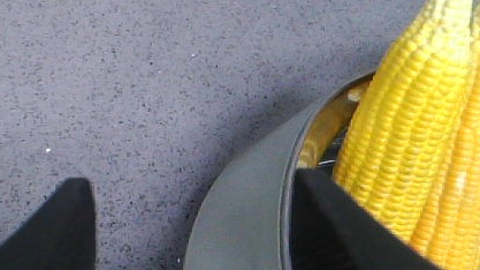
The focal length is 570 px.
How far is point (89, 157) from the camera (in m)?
0.377
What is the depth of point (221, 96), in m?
0.443
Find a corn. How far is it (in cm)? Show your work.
Position in the image: (401, 135)
Opposite edges: (373, 77), (458, 120)
Apparent size = sqrt((458 - 373)^2 + (120 - 77)^2) = 95 px
Real size: about 4.4 cm
Distance from the camera = focal length * real size / apparent size = 570 * 4.4 / 95 = 26.4 cm
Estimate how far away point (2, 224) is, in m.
0.334
